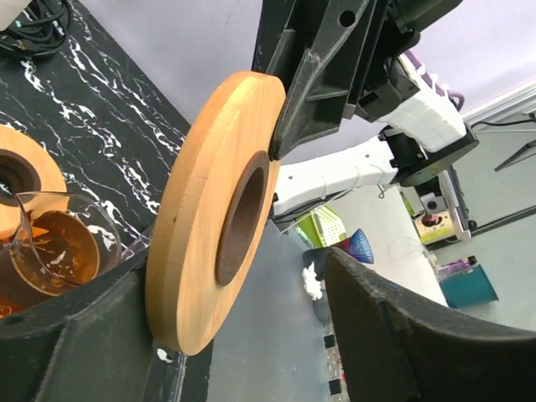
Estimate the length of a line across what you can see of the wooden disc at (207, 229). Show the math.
Physical span ≈ 9.7 cm
Edges: (167, 344), (261, 74)
Span in the image = sqrt((261 - 167)^2 + (344 - 74)^2) = 286 px
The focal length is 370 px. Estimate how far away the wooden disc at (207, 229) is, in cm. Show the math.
Distance from the camera = focal length * physical span / span in the image = 370 * 9.7 / 286 = 12.5 cm
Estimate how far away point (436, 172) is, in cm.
54.4
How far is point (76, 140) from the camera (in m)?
0.472
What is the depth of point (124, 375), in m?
0.098
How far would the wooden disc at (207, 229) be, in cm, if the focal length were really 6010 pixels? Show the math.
Distance from the camera = focal length * physical span / span in the image = 6010 * 9.7 / 286 = 203.8 cm
